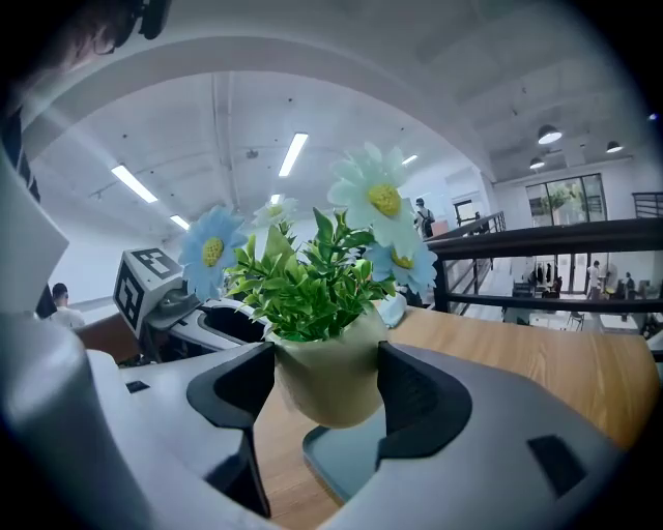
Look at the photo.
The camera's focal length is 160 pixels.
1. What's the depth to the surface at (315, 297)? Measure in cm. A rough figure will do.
8 centimeters
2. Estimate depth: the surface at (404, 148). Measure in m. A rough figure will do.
3.73 meters
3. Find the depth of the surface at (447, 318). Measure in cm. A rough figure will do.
47 centimeters
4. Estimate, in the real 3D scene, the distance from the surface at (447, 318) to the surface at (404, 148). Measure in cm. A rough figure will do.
523 centimeters
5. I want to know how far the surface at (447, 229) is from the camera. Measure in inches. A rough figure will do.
80 inches
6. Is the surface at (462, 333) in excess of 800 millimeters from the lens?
No
